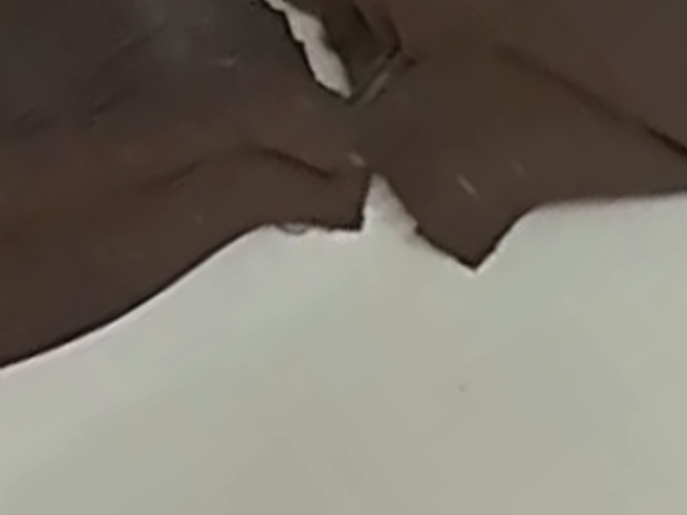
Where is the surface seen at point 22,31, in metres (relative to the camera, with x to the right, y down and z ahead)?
(-0.107, -0.075, 0.555)

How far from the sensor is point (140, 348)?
0.513 m

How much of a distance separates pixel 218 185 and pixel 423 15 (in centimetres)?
9.0

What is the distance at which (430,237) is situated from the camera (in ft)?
1.784

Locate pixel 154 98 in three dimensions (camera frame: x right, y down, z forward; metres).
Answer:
(-0.061, -0.051, 0.535)

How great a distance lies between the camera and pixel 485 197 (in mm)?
547

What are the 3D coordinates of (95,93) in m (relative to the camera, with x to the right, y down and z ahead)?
(-0.079, -0.053, 0.532)

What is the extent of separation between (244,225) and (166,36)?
6.8 centimetres

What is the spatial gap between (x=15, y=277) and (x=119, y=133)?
0.058m

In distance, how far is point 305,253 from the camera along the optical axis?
0.539 m

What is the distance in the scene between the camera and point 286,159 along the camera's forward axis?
0.544 metres

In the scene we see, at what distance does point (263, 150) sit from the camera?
54.1 cm

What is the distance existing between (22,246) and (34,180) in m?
0.022

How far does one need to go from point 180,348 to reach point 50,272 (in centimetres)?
4.6

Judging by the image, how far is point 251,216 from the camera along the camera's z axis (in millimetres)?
538

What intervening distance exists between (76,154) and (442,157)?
120 mm

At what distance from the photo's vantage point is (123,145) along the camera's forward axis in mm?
526

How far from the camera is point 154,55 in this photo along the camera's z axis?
0.540m
